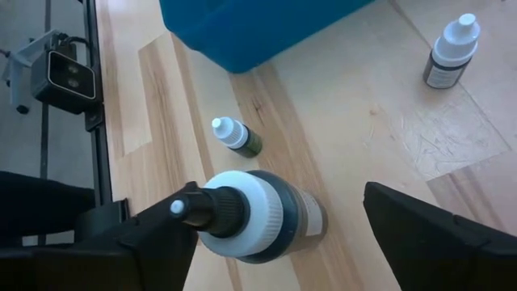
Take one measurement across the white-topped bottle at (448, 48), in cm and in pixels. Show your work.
Physical size ~ 1.9 cm
Edge pixels: (436, 41), (469, 60)
Size in the image = sqrt((469 - 436)**2 + (60 - 41)**2) = 38 px
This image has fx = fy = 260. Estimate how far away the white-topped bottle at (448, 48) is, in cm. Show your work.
Distance = focal length * physical size / size in the image = 260 * 1.9 / 38 = 13.0 cm
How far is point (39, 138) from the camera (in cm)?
181.4
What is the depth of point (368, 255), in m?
0.15
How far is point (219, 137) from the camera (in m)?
0.16
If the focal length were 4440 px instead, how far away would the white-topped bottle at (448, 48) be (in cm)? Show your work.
Distance = focal length * physical size / size in the image = 4440 * 1.9 / 38 = 222.0 cm
